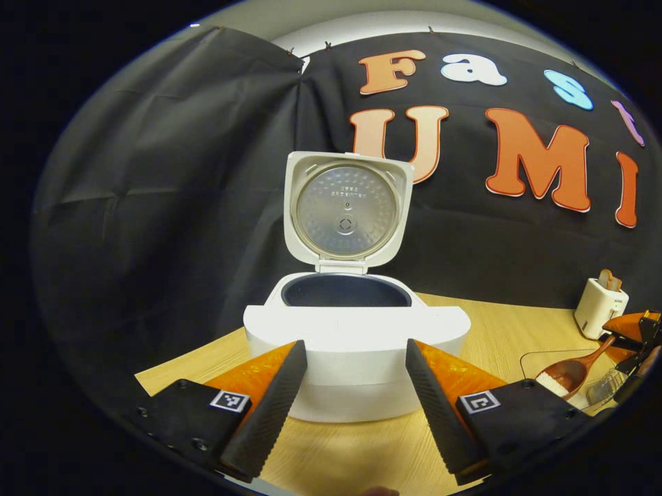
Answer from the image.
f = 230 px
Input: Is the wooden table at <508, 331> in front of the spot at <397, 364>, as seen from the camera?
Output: No.
